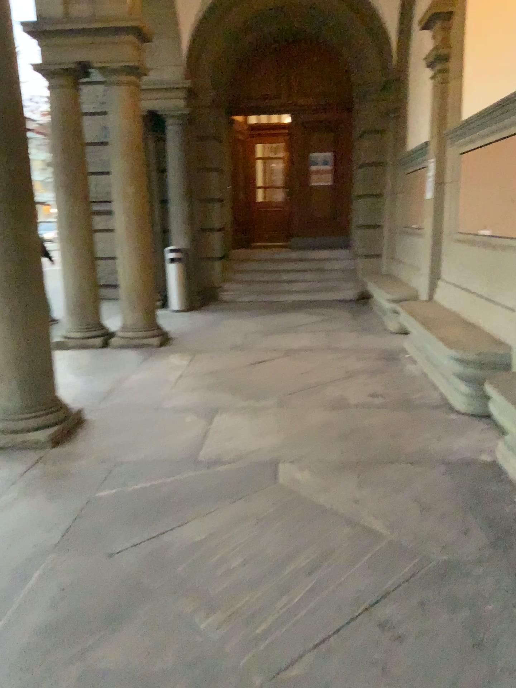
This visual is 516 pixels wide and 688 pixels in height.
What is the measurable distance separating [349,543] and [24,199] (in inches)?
113

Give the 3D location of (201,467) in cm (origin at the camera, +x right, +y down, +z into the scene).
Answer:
(-33, 77, 337)

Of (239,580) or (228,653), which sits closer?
(228,653)

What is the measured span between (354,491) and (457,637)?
1084 millimetres

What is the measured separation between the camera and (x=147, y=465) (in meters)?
3.43

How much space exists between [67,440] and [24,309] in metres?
0.92

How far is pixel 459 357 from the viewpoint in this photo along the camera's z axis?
418 cm

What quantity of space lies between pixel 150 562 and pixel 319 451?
142cm

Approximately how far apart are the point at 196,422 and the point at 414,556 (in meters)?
2.01

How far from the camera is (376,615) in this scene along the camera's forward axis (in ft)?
6.89

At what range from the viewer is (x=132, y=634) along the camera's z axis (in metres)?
2.03

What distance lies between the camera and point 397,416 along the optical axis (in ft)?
13.6

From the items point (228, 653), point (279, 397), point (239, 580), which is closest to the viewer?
point (228, 653)

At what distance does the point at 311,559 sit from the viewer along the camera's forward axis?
246 centimetres

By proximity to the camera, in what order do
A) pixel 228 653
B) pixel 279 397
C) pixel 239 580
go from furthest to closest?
1. pixel 279 397
2. pixel 239 580
3. pixel 228 653

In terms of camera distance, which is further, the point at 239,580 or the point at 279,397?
the point at 279,397

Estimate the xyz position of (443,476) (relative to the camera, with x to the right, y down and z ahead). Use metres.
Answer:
(1.04, 0.78, 3.19)

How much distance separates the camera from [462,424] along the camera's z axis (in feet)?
13.0

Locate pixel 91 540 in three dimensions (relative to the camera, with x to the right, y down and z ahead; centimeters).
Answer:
(-76, 94, 263)

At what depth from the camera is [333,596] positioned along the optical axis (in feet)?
7.26

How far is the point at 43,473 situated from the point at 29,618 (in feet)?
4.32

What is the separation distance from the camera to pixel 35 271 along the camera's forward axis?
3.80 metres
